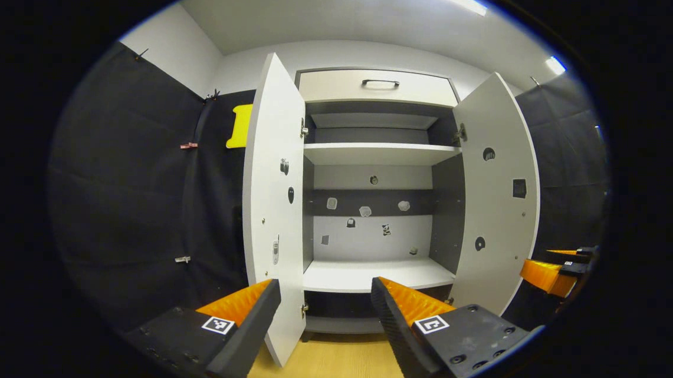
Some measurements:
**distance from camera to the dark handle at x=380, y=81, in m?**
0.418 meters.

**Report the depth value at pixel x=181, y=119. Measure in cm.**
77.9 centimeters.

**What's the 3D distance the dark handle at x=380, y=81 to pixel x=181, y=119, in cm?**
111.8 centimeters.

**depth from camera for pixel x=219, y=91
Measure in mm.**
908 millimeters.

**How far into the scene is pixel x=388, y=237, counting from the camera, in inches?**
26.5 inches.

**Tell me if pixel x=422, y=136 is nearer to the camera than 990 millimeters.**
Yes.

